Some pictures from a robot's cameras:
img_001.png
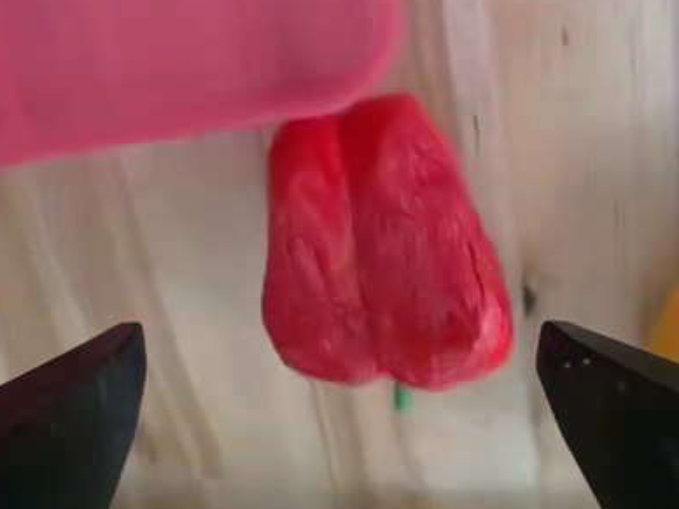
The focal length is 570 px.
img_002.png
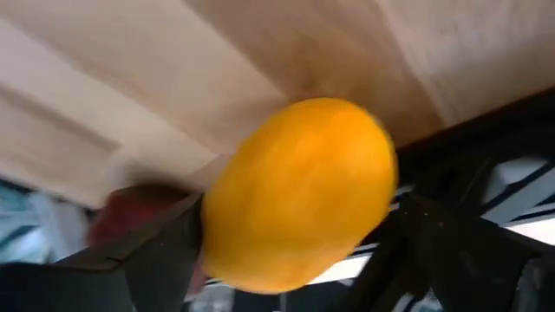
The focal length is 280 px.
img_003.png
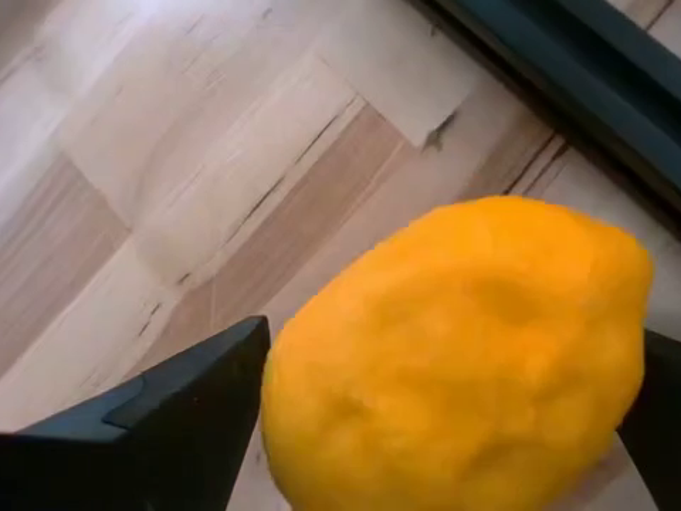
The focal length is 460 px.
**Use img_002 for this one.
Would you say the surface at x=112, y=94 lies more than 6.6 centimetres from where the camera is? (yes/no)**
yes

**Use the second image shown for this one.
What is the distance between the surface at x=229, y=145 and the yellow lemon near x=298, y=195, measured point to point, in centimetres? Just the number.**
6.0

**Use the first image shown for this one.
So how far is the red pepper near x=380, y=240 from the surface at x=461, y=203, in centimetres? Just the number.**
2.1

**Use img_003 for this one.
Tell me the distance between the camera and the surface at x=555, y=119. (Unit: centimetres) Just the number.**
10.4

